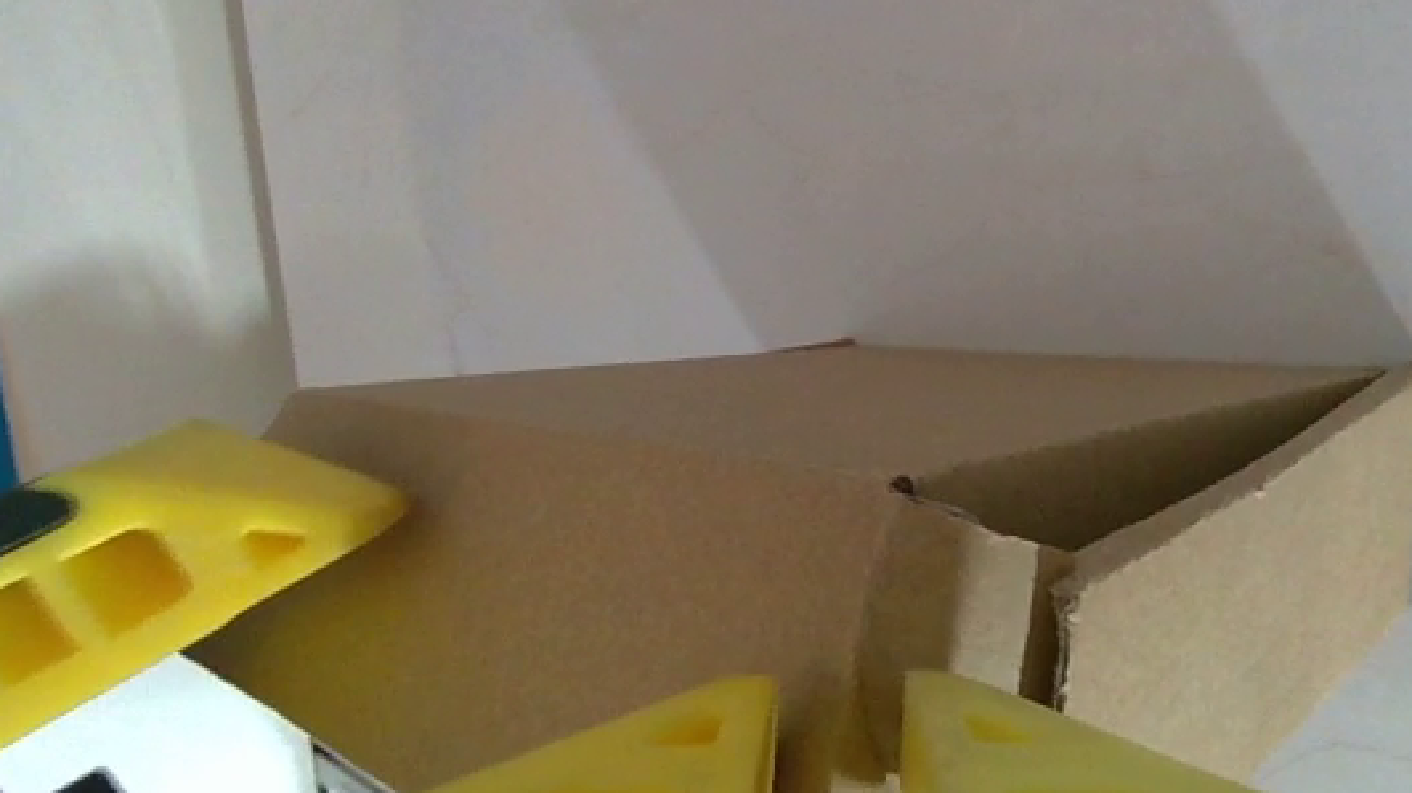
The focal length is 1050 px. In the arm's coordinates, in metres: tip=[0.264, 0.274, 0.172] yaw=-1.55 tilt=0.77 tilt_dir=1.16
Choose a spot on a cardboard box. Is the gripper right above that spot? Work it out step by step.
Cardboard box: at (1163, 552)
Going straight down, the gripper lands at: (851, 727)
Offset right in the image ≈ 0.010 m
Offset up in the image ≈ 0.008 m
Image right, in the arm's axes = (cos(yaw), sin(yaw)) = (cos(-1.55), sin(-1.55)) = (0.021, -1.000)
Image up, in the arm's axes = (-sin(yaw), cos(yaw)) = (1.000, 0.021)
Move = offset right × image right + offset up × image up = 0.010 × (0.021, -1.000) + 0.008 × (1.000, 0.021) = (0.008, -0.010) m
Goal = tip + move = (0.264, 0.274) + (0.008, -0.010) = (0.272, 0.264) m
Length of the move = √(0.008² + (-0.010)²) = 0.013 m
Lined up (within 0.02 m)? 0.013 < 0.02, so yes
